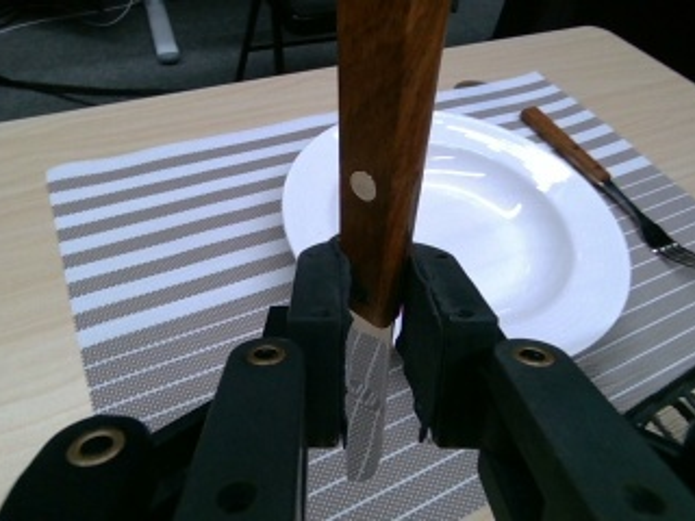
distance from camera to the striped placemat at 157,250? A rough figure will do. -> 0.29 m
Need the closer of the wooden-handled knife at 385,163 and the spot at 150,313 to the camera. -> the wooden-handled knife at 385,163
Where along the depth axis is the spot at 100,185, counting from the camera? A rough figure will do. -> 0.32 m
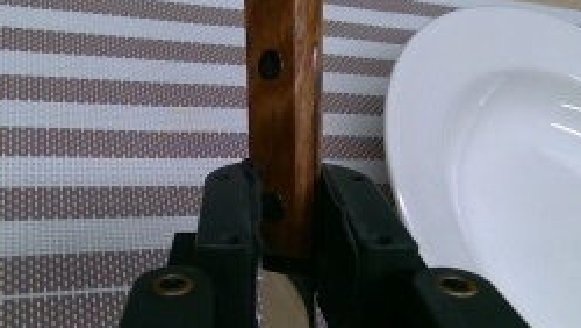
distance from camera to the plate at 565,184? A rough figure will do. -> 0.24 m
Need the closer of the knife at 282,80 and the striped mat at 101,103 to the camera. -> the knife
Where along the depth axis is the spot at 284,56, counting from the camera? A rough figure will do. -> 0.09 m
